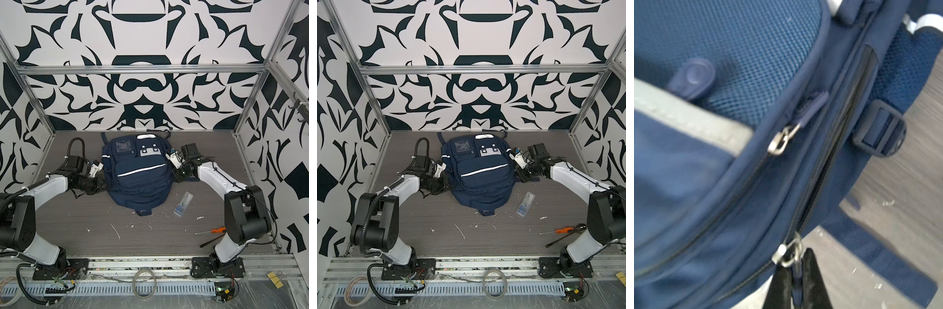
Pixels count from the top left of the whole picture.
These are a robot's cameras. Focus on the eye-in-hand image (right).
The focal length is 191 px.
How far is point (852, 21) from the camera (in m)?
0.099
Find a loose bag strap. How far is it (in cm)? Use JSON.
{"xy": [879, 256], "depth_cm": 17.9}
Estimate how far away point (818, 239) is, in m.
0.182
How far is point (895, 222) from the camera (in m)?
0.182
